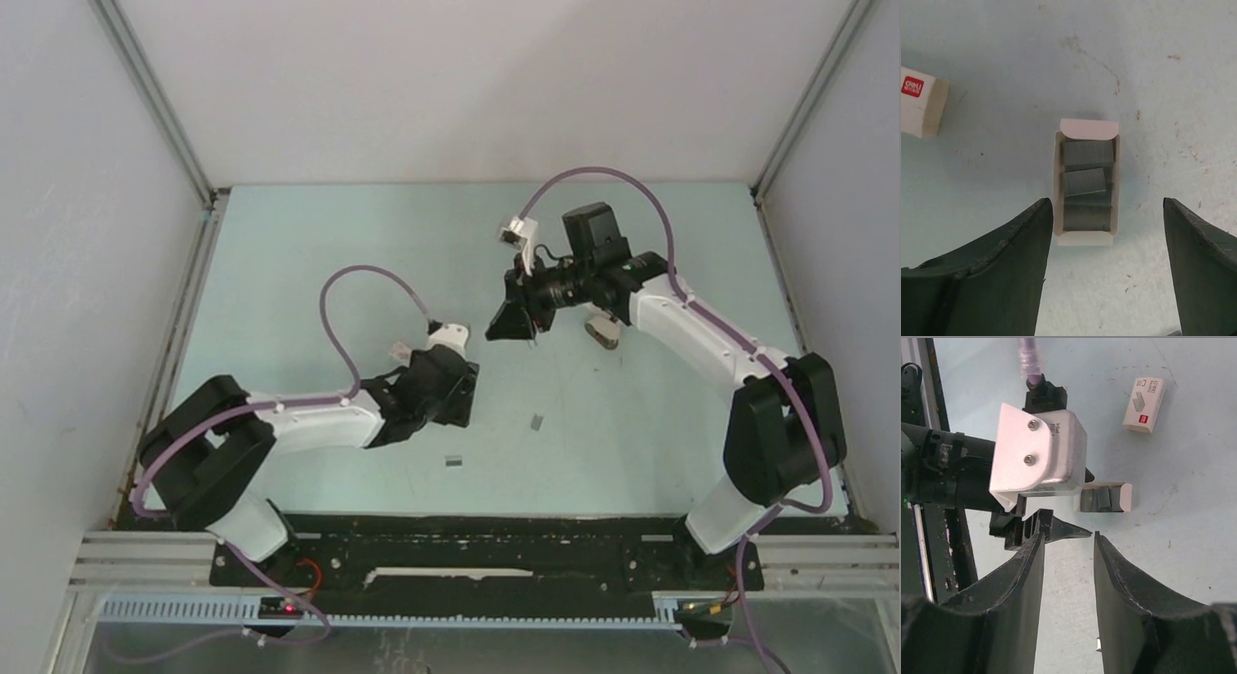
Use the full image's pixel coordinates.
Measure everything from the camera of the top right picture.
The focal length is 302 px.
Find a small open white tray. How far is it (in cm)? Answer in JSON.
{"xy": [1088, 129], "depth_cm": 15.1}
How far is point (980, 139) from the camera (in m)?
0.160
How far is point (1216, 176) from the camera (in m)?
0.174
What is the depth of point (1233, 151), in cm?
17.4
